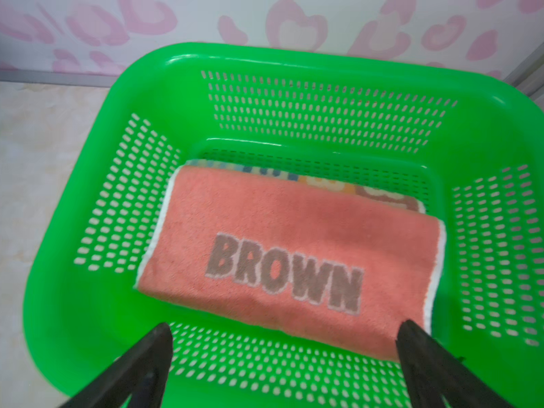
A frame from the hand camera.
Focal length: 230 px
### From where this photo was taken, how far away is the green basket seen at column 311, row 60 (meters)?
~0.205 meters

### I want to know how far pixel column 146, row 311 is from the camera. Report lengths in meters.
~0.213 meters

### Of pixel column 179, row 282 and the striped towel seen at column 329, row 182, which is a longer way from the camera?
The striped towel seen at column 329, row 182

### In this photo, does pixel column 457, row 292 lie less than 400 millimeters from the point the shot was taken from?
Yes

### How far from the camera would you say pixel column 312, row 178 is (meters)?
~0.248 meters

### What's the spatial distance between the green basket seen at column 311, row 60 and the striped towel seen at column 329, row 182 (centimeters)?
~11.1 centimeters

